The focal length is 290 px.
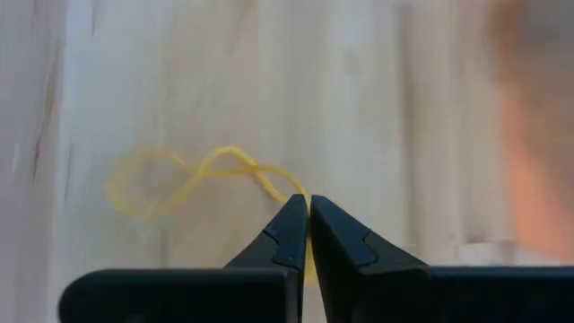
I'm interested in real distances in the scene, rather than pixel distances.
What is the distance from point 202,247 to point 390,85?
0.449 feet

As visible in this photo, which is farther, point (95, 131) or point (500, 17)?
point (500, 17)

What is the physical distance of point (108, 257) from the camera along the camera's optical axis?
0.126 metres

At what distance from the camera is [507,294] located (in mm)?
35

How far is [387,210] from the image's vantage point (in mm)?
165

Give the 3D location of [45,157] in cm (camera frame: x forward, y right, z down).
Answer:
(12.3, -10.2, -0.1)

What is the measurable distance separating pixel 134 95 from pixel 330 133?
3.88 inches

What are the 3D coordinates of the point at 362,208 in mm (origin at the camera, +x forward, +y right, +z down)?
(161, 42, 27)

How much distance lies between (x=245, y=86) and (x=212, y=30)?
0.032 meters

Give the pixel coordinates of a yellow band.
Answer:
[175, 179]

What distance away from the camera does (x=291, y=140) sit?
15.3cm

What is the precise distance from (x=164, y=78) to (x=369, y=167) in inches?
4.57

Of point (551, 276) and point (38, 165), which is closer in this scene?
point (551, 276)

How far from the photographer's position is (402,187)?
0.553ft

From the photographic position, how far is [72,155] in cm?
12.5

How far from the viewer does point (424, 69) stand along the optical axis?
0.181 metres

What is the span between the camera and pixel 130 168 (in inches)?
5.16

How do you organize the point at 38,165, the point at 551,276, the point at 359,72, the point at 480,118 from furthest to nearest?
the point at 480,118
the point at 359,72
the point at 38,165
the point at 551,276
